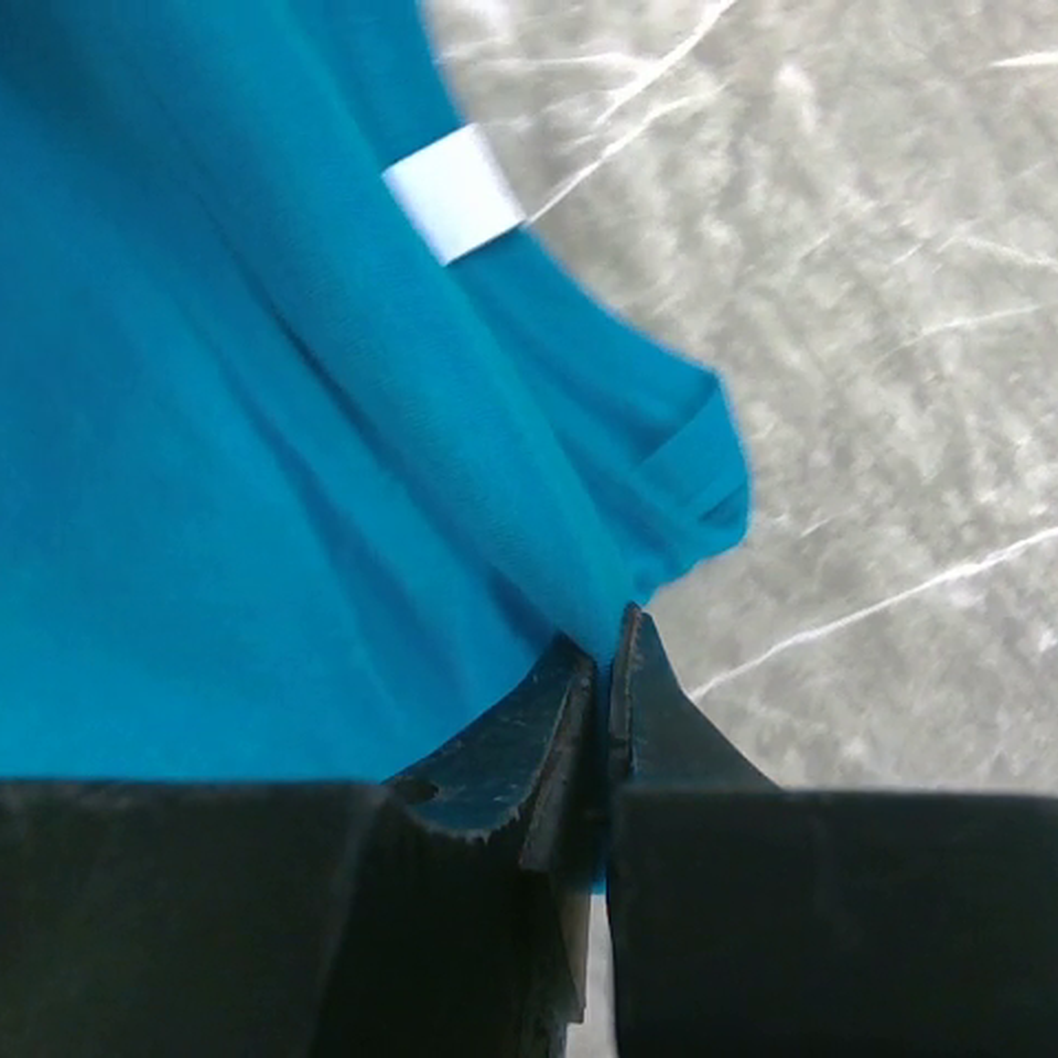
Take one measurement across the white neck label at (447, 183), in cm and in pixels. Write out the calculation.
Real size ~ 2.7 cm
Opposite edges: (427, 146), (482, 246)
Apparent size = sqrt((482 - 427)**2 + (246 - 146)**2) = 114 px
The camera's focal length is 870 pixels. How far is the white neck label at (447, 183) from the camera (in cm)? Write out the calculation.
Depth = focal length * real size / apparent size = 870 * 2.7 / 114 = 20.6 cm
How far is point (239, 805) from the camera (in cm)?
3.4
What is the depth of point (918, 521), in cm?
27.2
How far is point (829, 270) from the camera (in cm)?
25.2
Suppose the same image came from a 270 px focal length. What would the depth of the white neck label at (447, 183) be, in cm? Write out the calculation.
Depth = focal length * real size / apparent size = 270 * 2.7 / 114 = 6.4 cm
